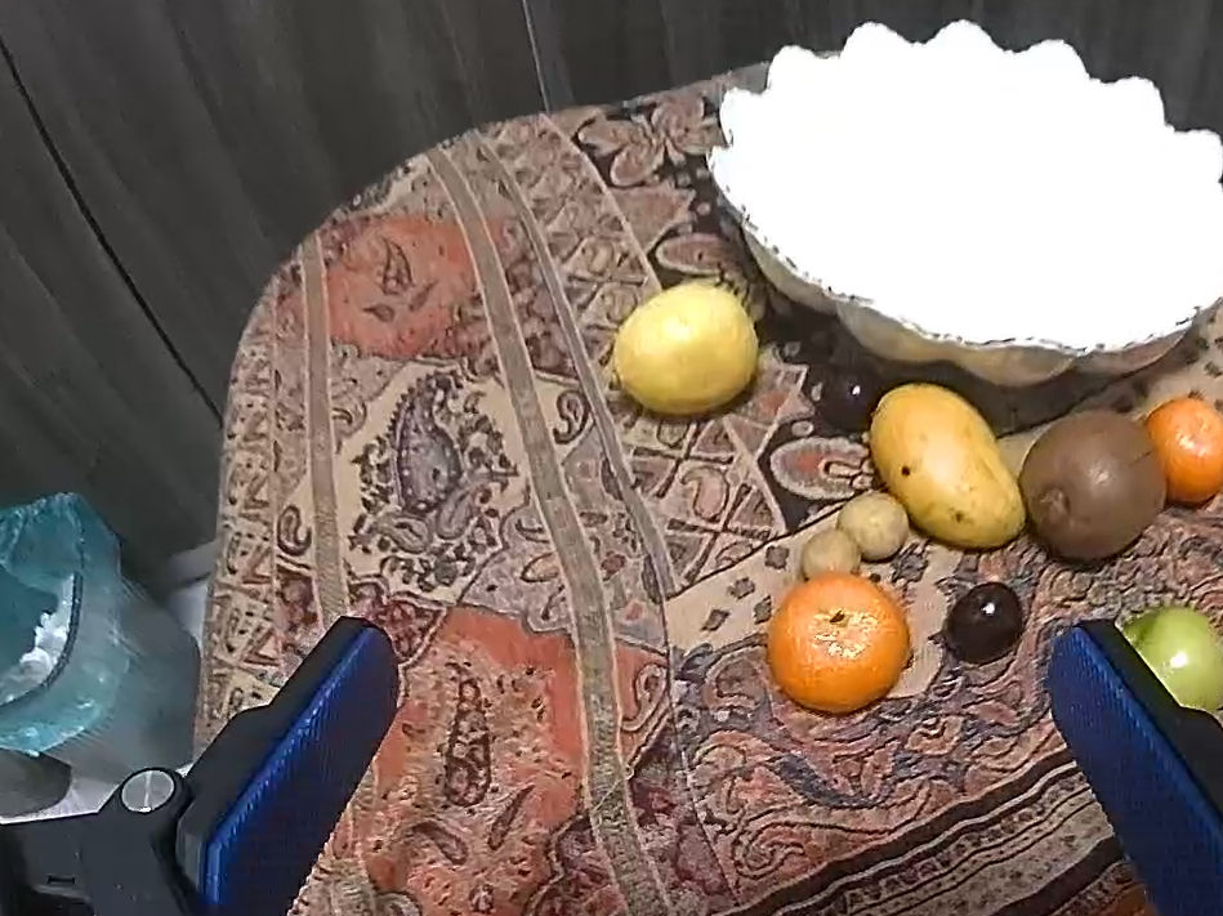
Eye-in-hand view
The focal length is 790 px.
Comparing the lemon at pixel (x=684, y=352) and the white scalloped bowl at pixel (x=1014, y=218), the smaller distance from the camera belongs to the lemon.
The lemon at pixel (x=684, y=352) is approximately 61 mm in width.
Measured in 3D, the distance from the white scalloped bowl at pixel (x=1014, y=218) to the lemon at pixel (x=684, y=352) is 230 mm.
